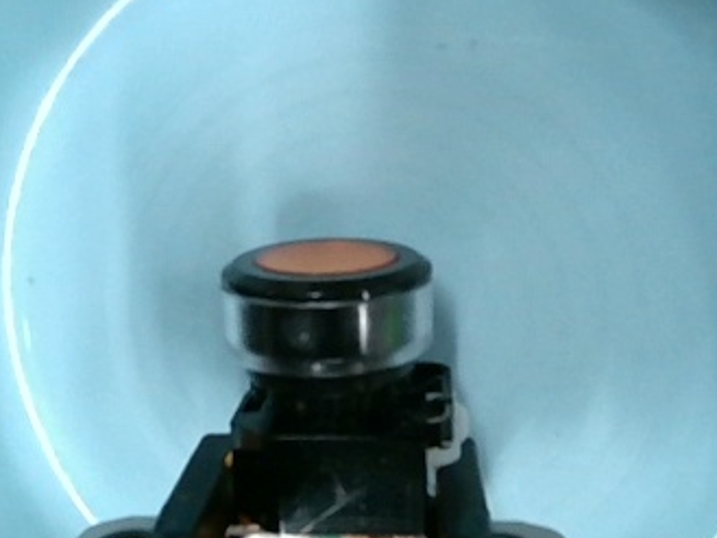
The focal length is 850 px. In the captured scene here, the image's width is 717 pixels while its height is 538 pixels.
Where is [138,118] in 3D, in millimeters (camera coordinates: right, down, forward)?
(-43, -29, 163)

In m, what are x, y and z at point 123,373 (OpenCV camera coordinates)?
(-0.048, 0.021, 0.176)

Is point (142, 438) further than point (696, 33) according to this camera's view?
Yes

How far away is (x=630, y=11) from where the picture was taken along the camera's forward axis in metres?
0.14

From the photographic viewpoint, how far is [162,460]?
0.18 meters

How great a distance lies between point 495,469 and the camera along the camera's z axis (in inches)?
6.52

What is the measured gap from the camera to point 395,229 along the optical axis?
160 mm

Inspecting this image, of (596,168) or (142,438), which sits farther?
(142,438)

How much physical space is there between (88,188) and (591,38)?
0.10 meters

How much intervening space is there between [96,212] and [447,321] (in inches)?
2.85

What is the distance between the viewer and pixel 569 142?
0.493 ft

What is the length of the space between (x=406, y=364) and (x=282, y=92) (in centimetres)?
5.6

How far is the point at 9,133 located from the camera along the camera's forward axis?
0.538 feet

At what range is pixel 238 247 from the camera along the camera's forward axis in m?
0.17

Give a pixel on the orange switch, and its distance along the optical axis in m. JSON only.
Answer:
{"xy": [330, 319], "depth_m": 0.132}

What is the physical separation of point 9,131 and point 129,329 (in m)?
0.04

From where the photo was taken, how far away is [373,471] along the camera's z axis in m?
0.14

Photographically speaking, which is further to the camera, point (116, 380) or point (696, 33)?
point (116, 380)
